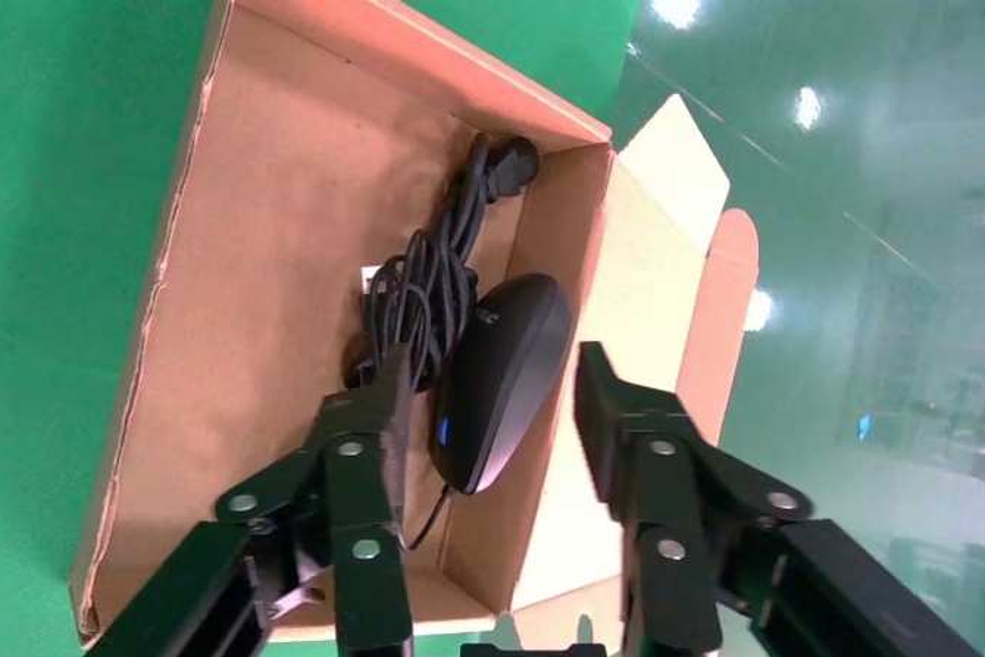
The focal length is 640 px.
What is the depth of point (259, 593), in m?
0.099
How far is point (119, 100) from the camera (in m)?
0.226
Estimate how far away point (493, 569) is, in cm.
31.1
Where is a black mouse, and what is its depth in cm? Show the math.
Pixel: (499, 375)
Opposite edges: (448, 484), (546, 275)
Size in the image = sqrt((546 - 448)^2 + (484 - 275)^2) = 231 px
Physical size: about 10.5 cm
Distance = focal length * physical size / size in the image = 640 * 10.5 / 231 = 29.1 cm
